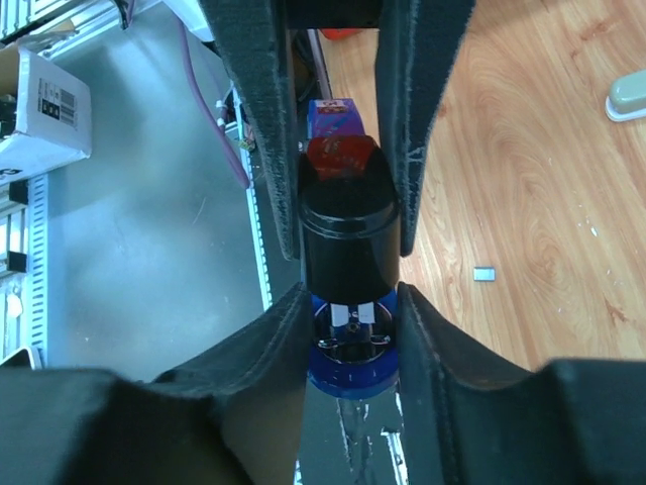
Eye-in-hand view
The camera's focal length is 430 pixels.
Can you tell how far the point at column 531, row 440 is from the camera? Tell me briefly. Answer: About 0.036 metres from the camera.
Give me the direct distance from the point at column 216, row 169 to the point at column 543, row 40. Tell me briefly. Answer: Close to 0.406 metres.
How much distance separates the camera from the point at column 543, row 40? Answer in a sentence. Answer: That's 0.435 metres.
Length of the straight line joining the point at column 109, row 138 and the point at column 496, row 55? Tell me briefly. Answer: Just about 0.545 metres.
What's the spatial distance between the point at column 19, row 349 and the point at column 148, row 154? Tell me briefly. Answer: Just about 0.320 metres.
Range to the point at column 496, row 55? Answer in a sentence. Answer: Its depth is about 0.453 metres.
